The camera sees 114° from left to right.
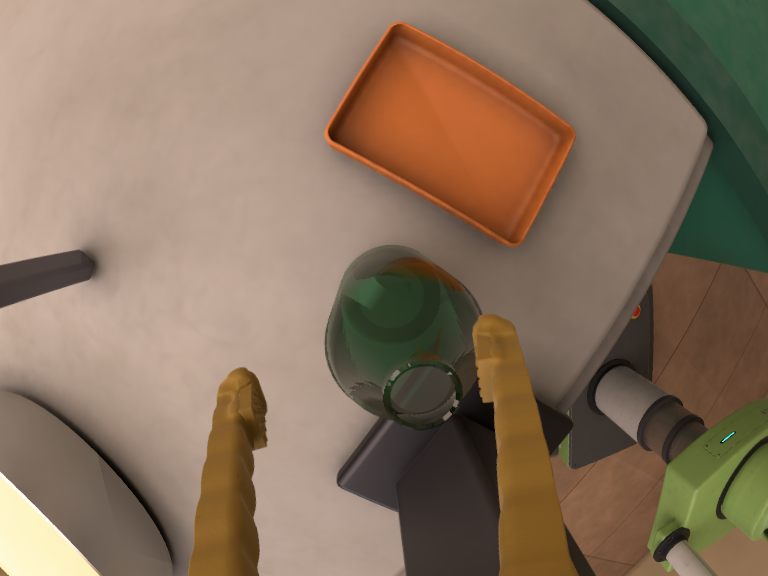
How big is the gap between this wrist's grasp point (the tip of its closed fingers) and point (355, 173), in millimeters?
192

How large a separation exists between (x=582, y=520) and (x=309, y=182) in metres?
1.968

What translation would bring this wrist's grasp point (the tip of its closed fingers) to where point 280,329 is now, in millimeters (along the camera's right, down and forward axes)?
(-84, 1, 162)

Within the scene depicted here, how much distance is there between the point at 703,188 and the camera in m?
0.466

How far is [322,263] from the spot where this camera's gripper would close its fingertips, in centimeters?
16.9

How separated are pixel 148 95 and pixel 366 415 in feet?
1.212

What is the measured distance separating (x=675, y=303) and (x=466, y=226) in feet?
4.841

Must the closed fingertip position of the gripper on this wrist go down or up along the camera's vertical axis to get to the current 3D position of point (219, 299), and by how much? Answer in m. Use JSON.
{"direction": "up", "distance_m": 0.025}

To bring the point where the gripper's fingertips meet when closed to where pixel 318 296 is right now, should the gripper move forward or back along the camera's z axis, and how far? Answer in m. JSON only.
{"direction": "forward", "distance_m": 0.158}

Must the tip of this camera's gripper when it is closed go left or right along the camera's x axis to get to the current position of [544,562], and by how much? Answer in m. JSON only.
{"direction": "right", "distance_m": 0.034}

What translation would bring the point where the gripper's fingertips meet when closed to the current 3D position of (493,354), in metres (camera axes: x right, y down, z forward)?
(0.047, -0.012, -0.038)

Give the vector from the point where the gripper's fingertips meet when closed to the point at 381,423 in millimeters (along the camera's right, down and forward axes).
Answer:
(6, 86, 163)

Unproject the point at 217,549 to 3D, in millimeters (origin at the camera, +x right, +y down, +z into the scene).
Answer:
(-35, 56, 64)

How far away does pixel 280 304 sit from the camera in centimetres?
32.7

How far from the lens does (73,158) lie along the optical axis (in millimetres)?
287

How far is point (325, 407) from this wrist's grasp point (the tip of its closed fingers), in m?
0.200

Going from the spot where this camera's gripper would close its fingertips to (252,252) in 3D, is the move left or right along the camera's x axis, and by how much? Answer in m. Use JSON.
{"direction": "left", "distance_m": 0.105}

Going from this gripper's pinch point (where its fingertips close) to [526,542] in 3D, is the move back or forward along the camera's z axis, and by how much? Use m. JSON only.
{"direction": "back", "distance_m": 0.116}

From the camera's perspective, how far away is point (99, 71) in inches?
10.70

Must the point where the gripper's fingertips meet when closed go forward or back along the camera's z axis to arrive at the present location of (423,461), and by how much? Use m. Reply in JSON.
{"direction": "forward", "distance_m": 0.145}
